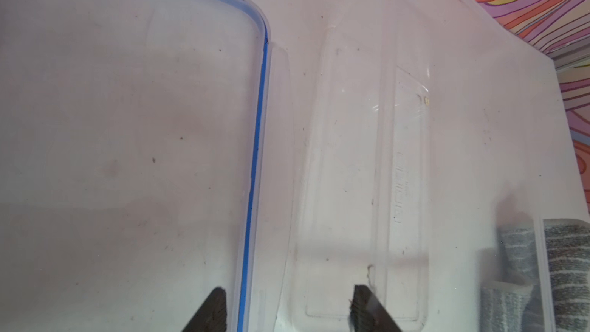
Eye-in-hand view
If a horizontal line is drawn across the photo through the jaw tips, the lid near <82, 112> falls above it.
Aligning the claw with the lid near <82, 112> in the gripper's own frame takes 4.1 in left and 2.0 in up.
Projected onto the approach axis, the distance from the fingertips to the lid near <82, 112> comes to 2.4 in.
